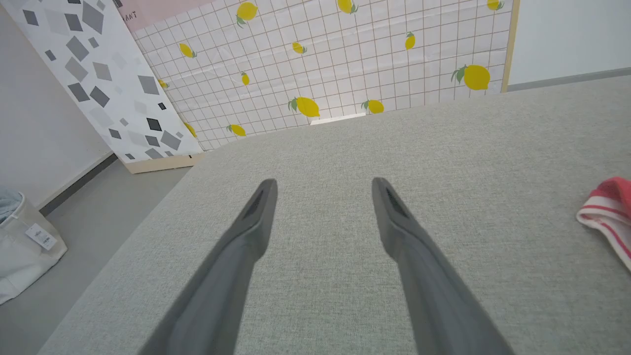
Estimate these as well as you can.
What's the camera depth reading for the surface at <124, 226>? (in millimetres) 1044 millimeters
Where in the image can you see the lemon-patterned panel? <344, 59>
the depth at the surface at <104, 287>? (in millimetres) 270 millimeters
